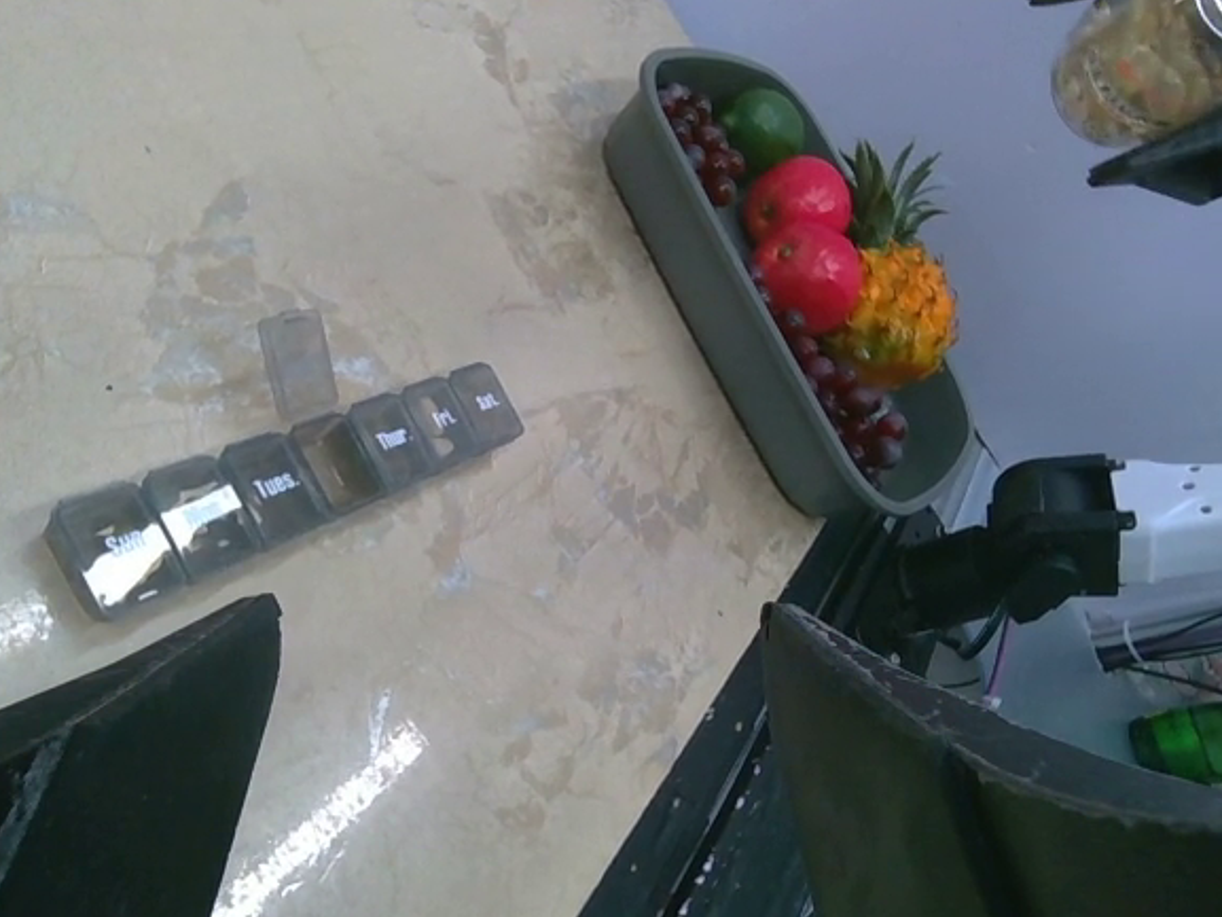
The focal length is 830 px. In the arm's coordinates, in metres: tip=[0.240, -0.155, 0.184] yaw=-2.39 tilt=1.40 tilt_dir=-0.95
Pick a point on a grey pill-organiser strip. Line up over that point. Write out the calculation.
Grey pill-organiser strip: at (128, 541)
Spot straight below the gripper: (214, 766)
Offset right in the picture ≈ -0.047 m
Offset up in the picture ≈ 0.059 m
Picture right, in the arm's axes = (cos(yaw), sin(yaw)) = (cos(-2.39), sin(-2.39)) = (-0.731, -0.683)
Picture up, in the arm's axes = (-sin(yaw), cos(yaw)) = (0.683, -0.731)
Move = offset right · picture right + offset up · picture up = -0.047 · (-0.731, -0.683) + 0.059 · (0.683, -0.731) = (0.075, -0.011) m
New position = tip + move = (0.240, -0.155) + (0.075, -0.011) = (0.315, -0.166) m
Distance to move = √(0.075² + (-0.011)²) = 0.076 m
Lined up before moving (within 0.02 m)? 0.076 ≥ 0.02, so no
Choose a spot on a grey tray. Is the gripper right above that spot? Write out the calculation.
Grey tray: at (697, 242)
Spot straight below the gripper: (214, 766)
Offset right in the picture ≈ 0.217 m
Offset up in the picture ≈ 0.334 m
Picture right, in the arm's axes = (cos(yaw), sin(yaw)) = (cos(-2.39), sin(-2.39)) = (-0.731, -0.683)
Picture up, in the arm's axes = (-sin(yaw), cos(yaw)) = (0.683, -0.731)
Move = offset right · picture right + offset up · picture up = 0.217 · (-0.731, -0.683) + 0.334 · (0.683, -0.731) = (0.069, -0.392) m
New position = tip + move = (0.240, -0.155) + (0.069, -0.392) = (0.309, -0.547) m
Distance to move = √(0.069² + (-0.392)²) = 0.398 m
Lined up (within 0.02 m)? 0.398 ≥ 0.02, so no
